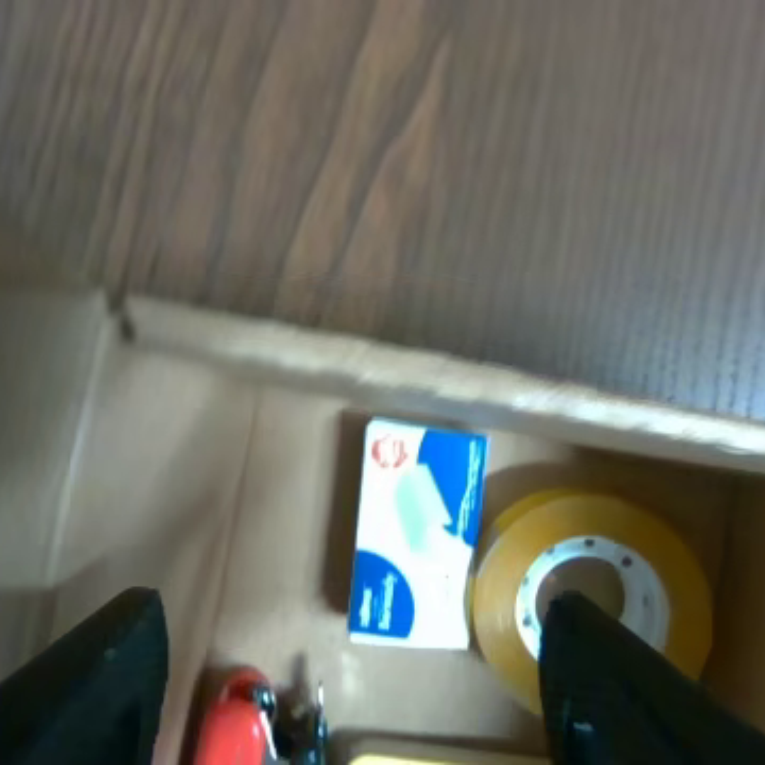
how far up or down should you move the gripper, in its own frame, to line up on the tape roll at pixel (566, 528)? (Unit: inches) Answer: Down by 1.3 in
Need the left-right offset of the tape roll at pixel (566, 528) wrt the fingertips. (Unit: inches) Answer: Right by 2.1 in
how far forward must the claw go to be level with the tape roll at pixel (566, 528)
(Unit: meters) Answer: About 0.063 m
